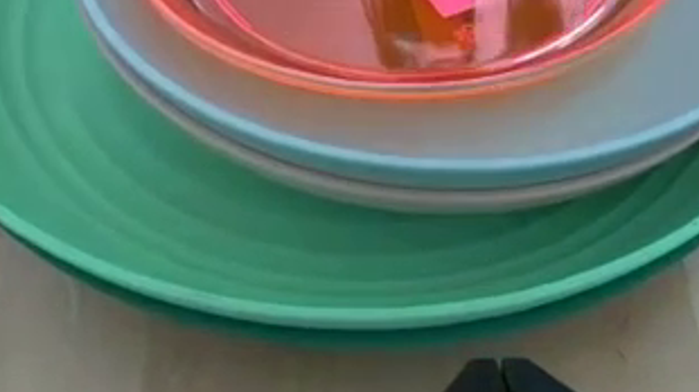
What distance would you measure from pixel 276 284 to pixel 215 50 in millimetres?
58

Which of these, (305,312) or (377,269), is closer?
(305,312)

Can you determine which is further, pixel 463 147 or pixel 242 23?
pixel 242 23

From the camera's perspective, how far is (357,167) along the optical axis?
0.153 meters

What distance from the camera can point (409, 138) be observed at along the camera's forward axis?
16.3 cm

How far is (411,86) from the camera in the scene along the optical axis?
0.561 feet

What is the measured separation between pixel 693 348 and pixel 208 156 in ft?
0.450

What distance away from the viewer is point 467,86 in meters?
0.168

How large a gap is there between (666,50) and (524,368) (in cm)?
10.4

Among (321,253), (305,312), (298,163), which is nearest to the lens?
(305,312)

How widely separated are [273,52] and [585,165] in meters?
0.080

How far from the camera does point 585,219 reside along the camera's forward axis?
0.174m

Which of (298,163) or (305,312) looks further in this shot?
(298,163)

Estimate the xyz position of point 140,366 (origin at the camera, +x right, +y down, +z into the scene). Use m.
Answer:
(-0.051, 0.042, 0.183)

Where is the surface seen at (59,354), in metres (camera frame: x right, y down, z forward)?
(-0.071, 0.040, 0.186)

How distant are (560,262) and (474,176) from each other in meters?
0.036

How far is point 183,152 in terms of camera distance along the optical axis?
0.674ft

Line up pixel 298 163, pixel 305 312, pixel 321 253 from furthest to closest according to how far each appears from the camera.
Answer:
pixel 321 253
pixel 298 163
pixel 305 312

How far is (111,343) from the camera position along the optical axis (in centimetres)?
18.7

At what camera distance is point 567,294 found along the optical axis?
0.447 ft

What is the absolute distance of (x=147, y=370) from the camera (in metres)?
0.182

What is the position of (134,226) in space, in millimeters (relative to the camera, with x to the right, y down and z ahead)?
(-54, 8, 191)

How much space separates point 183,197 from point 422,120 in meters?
0.070
